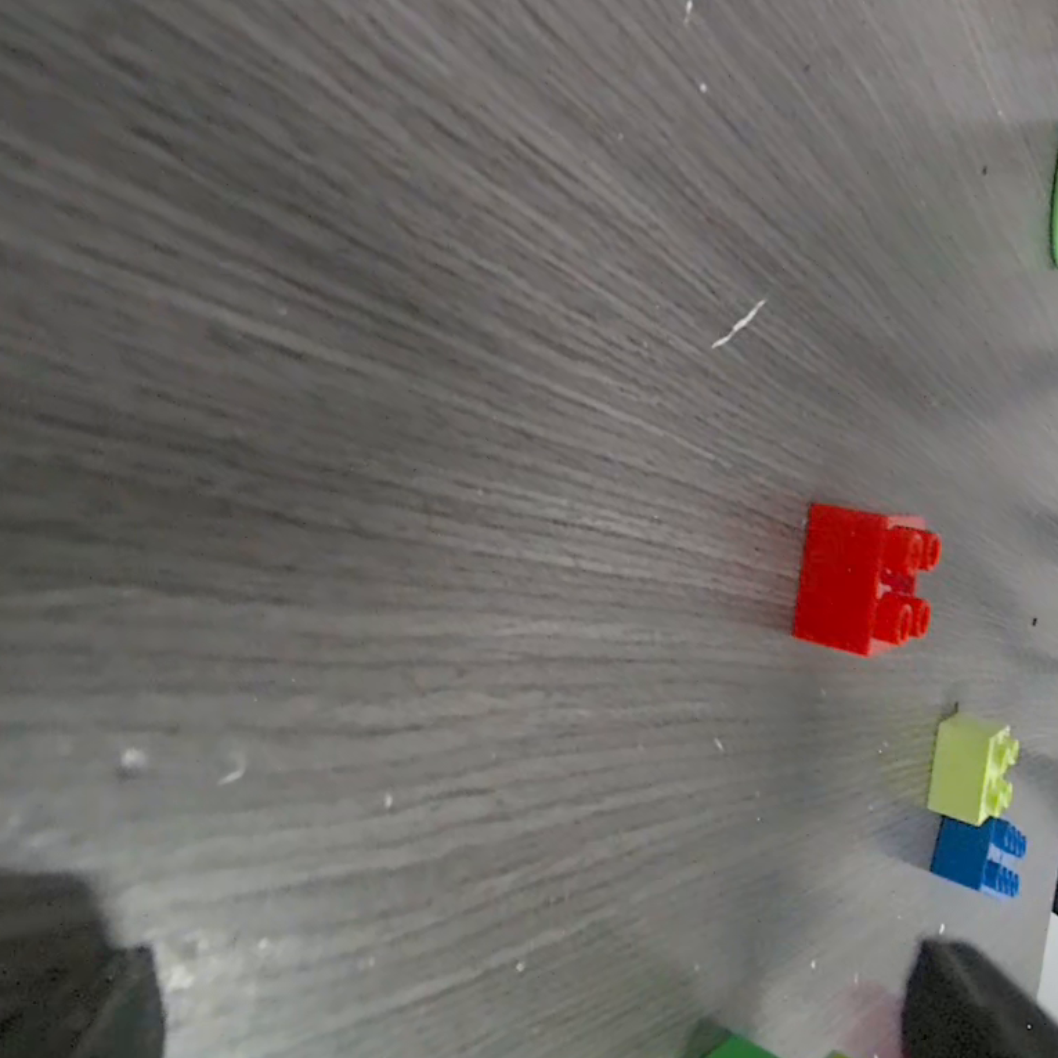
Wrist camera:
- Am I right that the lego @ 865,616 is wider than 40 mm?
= no
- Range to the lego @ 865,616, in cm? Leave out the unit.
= 21.9
